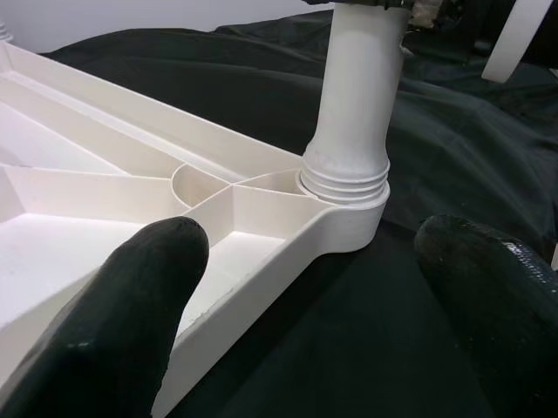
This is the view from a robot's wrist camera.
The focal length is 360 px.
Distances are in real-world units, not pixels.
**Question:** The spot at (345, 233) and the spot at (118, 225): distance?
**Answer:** 5.4 in

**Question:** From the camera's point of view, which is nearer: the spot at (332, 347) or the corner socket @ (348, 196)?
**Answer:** The spot at (332, 347)

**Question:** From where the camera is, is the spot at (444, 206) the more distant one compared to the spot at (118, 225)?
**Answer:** Yep

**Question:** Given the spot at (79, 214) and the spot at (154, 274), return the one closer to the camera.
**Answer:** The spot at (154, 274)

